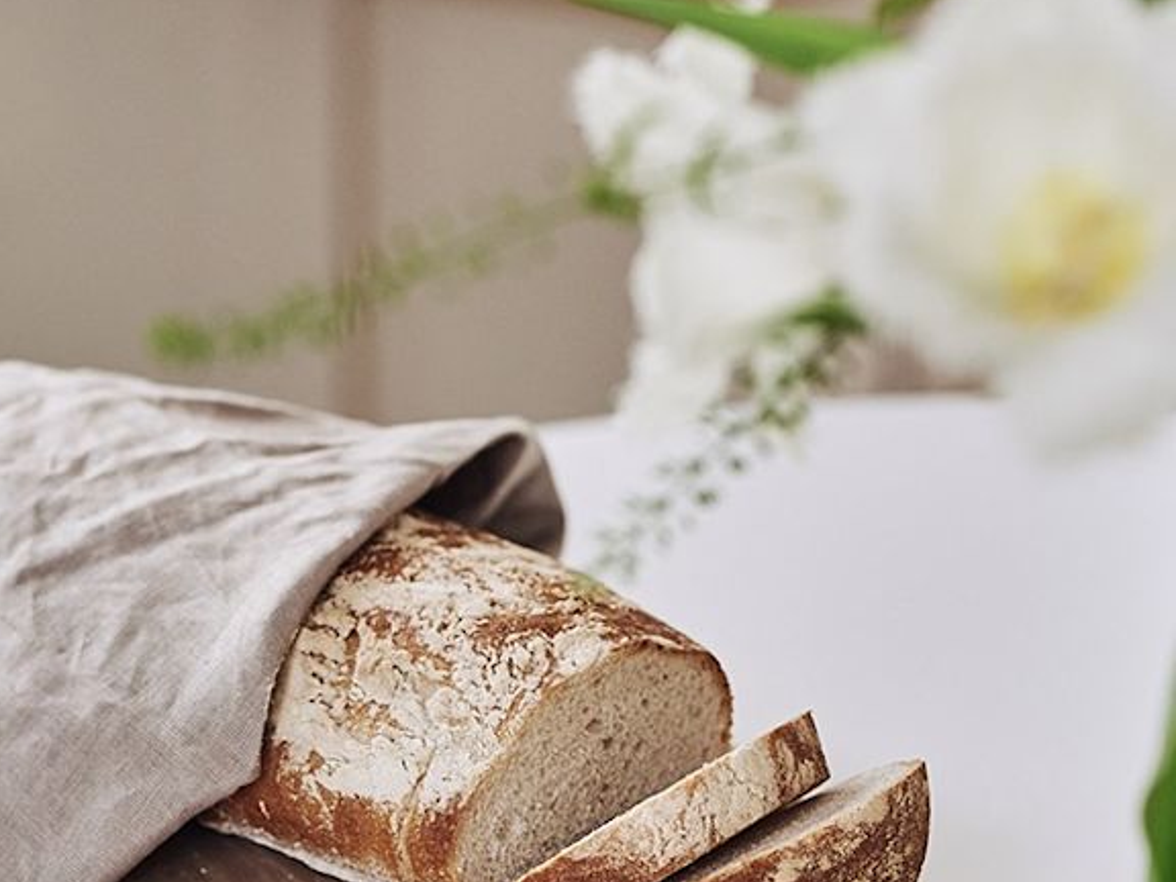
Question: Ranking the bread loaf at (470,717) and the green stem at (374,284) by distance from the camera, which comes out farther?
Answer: The bread loaf

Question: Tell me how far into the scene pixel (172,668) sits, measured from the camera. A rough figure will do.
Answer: Around 109 cm

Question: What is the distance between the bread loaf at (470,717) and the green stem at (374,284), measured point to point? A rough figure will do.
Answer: Around 35 cm

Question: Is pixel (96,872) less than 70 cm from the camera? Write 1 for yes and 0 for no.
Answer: 0

